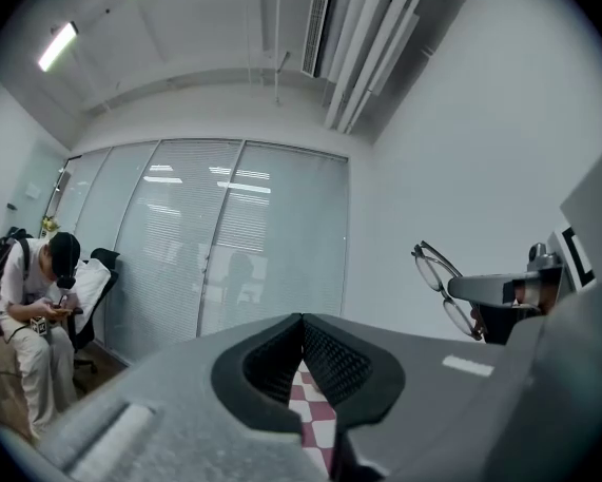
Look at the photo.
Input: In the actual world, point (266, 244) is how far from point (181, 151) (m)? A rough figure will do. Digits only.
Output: 1.4
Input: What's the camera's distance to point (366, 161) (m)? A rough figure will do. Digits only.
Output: 1.5
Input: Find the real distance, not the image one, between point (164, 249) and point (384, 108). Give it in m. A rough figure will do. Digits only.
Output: 2.6
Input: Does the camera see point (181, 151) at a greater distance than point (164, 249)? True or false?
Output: true
